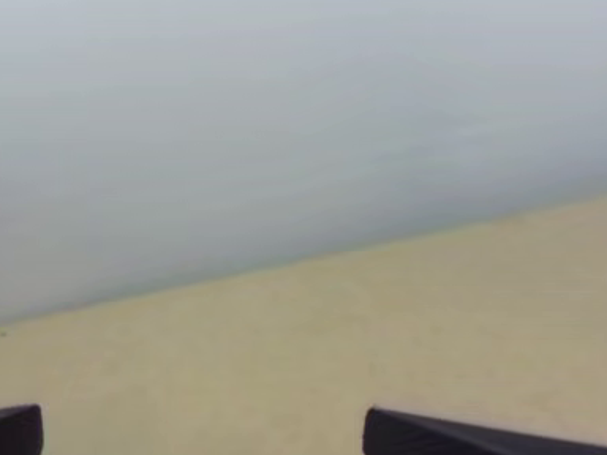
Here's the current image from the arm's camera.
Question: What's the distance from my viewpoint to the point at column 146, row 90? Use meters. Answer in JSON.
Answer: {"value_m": 0.524}

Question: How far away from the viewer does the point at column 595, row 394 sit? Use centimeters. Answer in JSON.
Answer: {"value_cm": 27.6}

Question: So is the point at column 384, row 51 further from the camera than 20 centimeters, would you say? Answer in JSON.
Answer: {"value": true}

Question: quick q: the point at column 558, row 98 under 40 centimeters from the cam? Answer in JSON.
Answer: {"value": false}

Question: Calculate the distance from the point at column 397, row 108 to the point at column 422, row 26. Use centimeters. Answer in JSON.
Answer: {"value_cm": 10.2}

